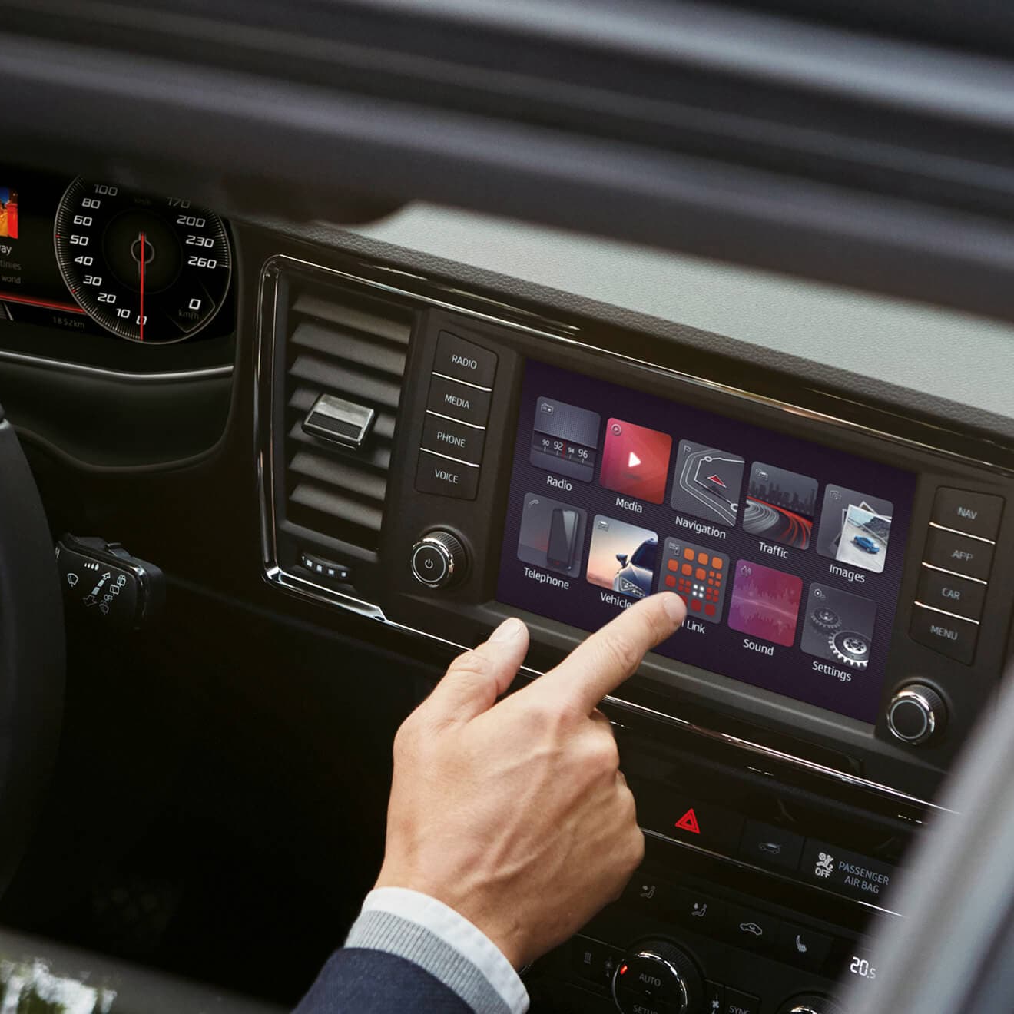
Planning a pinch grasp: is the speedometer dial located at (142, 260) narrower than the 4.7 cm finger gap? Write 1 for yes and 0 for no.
0

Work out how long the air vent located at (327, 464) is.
It comes to about 13.2 cm.

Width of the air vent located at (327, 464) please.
That'd be about 4.9 cm.

